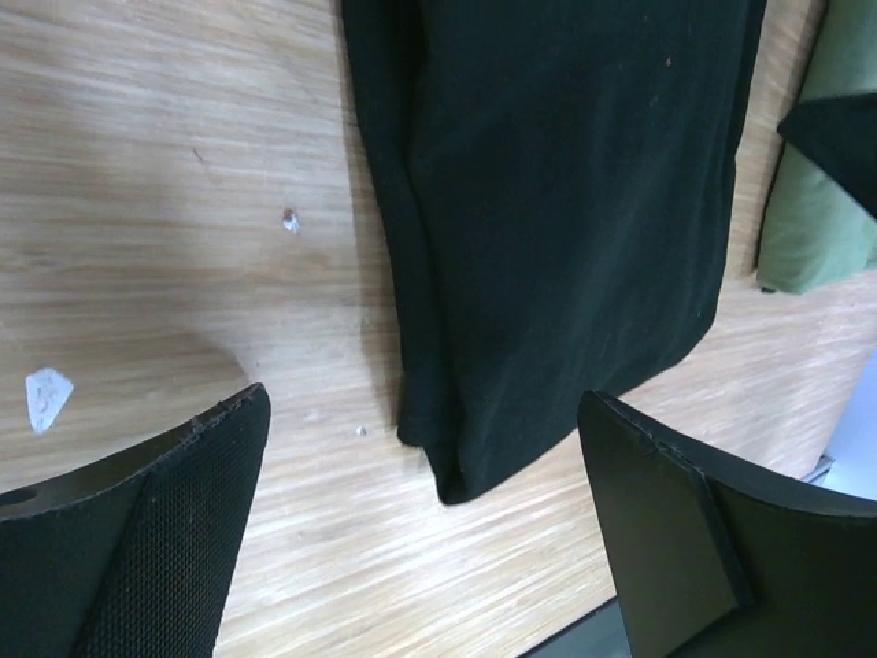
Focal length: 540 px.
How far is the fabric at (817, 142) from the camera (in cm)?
29.6
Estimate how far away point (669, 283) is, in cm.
25.3
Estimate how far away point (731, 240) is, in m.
0.30
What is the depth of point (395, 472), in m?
0.20
